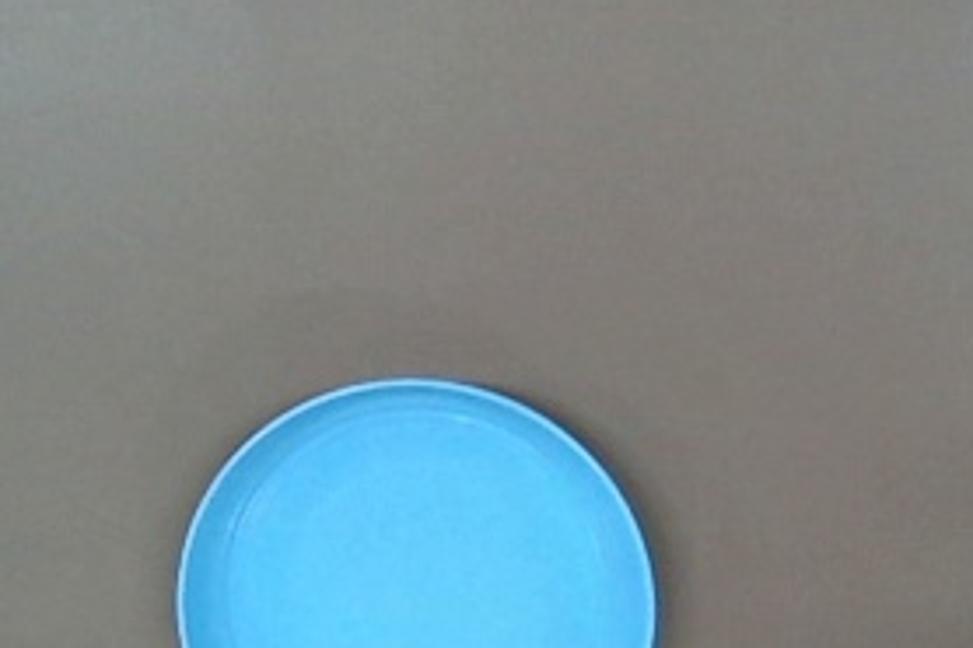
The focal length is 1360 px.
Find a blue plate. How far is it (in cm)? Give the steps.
Pixel: (414, 586)
Edge pixels: (180, 605), (652, 605)
Apparent size = 652 - 180 = 472 px
Physical size ≈ 19.8 cm
Depth = focal length × physical size / apparent size = 1360 × 19.8 / 472 = 57.1 cm
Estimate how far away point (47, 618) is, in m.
0.589
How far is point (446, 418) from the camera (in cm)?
56.1
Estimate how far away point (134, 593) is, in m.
0.586
